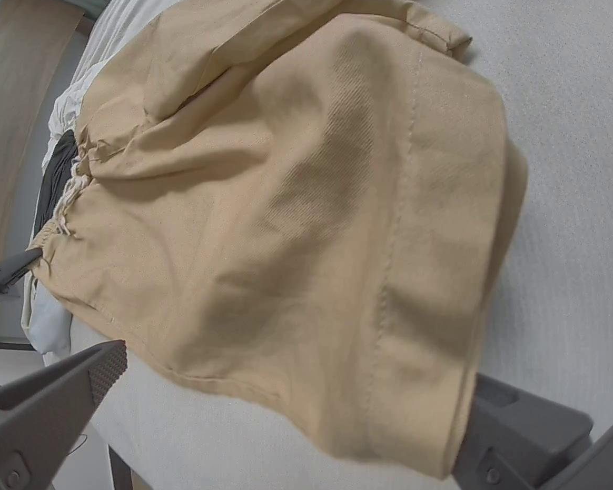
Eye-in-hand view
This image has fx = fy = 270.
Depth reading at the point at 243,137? The depth is 15.3 cm.
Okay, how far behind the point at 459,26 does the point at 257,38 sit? by 2.1 cm
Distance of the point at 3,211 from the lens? Depth: 53.1 cm.
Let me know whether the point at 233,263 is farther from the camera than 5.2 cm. yes
